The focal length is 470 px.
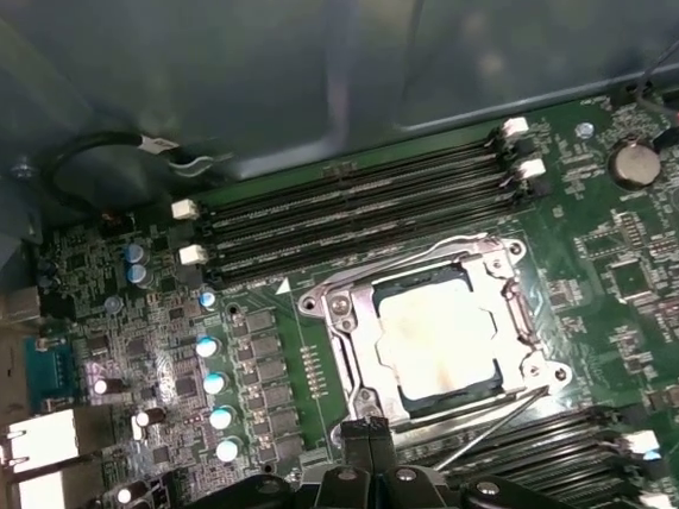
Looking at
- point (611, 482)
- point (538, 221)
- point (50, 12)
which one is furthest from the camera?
point (538, 221)

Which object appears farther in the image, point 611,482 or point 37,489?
point 611,482

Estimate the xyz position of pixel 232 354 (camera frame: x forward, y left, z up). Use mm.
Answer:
(197, 45, -42)

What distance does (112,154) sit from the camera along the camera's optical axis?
0.553ft

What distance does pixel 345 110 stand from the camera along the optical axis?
18.7 cm

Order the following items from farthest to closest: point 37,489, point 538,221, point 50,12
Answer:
point 538,221, point 37,489, point 50,12

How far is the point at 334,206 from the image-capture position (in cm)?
21.0

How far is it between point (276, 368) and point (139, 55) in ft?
0.396

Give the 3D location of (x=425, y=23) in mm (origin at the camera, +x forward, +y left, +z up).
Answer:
(149, -27, 73)

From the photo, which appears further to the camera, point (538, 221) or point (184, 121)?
point (538, 221)

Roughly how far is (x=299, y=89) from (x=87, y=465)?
161 millimetres

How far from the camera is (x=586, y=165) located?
21.9 cm

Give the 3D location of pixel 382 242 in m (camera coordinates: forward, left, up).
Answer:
(0.207, -0.019, 0.005)

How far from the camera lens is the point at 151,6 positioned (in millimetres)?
117

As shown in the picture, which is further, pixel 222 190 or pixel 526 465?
pixel 222 190

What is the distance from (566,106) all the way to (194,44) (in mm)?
177

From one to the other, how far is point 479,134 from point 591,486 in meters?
0.155

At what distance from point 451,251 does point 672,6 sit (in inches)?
4.83

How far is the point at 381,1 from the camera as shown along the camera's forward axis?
0.135 metres

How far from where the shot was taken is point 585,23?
0.172 m

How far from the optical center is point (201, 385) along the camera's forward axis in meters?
0.194

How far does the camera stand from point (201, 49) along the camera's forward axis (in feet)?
0.447
